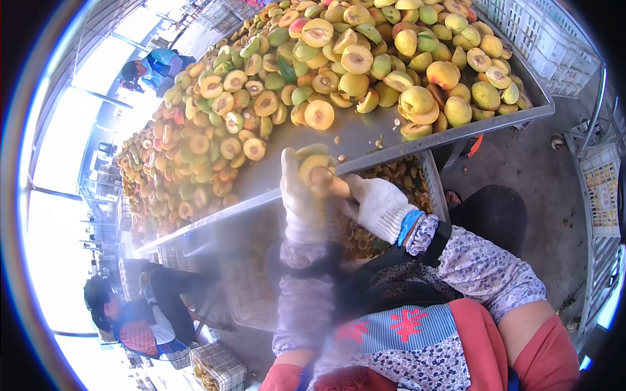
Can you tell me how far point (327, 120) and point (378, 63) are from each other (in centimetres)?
16.2

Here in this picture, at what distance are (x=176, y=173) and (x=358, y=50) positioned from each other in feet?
1.997

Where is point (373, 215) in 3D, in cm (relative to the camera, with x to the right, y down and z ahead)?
(6.2, 2.2, 27.7)

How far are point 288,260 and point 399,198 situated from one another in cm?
19.0

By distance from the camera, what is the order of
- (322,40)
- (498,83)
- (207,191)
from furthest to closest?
(207,191) > (322,40) > (498,83)

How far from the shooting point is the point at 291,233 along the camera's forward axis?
27.6cm

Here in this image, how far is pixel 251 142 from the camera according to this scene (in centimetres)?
45.6

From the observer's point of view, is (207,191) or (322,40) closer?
(322,40)

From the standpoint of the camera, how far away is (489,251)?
20.1 centimetres

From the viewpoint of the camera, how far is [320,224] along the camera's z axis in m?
0.282

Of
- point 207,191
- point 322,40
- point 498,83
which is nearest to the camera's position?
point 498,83

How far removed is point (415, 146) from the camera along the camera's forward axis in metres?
0.303

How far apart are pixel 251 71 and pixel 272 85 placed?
0.220 ft

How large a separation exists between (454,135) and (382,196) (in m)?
0.172

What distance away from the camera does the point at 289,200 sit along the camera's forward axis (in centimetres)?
26.5

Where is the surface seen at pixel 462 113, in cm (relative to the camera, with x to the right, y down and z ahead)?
(22.8, -14.8, 26.5)

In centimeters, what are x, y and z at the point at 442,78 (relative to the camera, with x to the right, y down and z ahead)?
(20.1, -21.7, 26.9)

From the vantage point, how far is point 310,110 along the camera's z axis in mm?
402

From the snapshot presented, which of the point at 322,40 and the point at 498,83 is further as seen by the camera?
the point at 322,40

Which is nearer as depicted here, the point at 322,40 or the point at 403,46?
the point at 403,46

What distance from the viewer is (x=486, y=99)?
249mm

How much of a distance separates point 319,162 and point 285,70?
0.935 feet

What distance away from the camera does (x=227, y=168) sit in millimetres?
496
